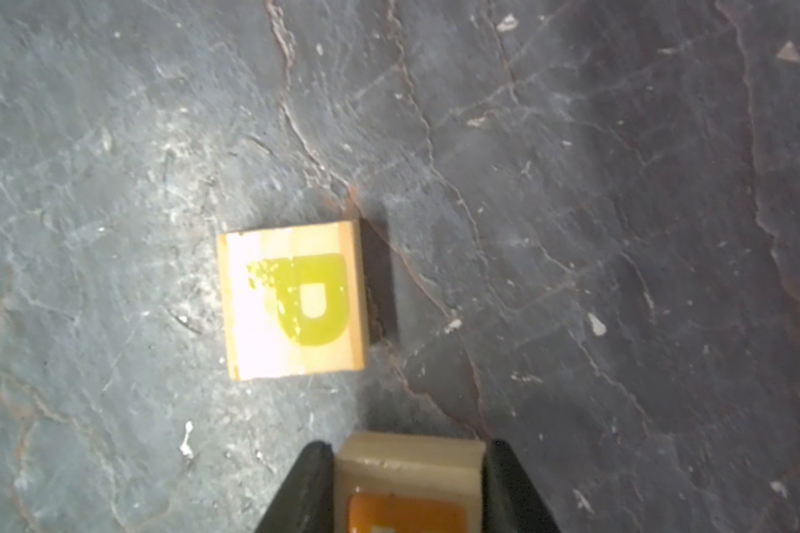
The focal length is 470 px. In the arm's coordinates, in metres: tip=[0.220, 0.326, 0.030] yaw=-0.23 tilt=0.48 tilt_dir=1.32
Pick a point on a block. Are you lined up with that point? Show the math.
Block: at (292, 274)
Going straight down, the gripper lands at: (412, 480)
Offset right in the picture: about -0.027 m
Offset up in the picture: about 0.039 m
Picture right, in the arm's axes = (cos(yaw), sin(yaw)) = (cos(-0.23), sin(-0.23)) = (0.974, -0.228)
Picture up, in the arm's axes = (-sin(yaw), cos(yaw)) = (0.228, 0.974)
Move = offset right * picture right + offset up * picture up = -0.027 * (0.974, -0.228) + 0.039 * (0.228, 0.974) = (-0.017, 0.044) m
Goal = tip + move = (0.220, 0.326) + (-0.017, 0.044) = (0.203, 0.370) m
Distance to move = sqrt((-0.017)^2 + 0.044^2) = 0.047 m
Lined up (within 0.02 m)? 0.047 >= 0.02, so no
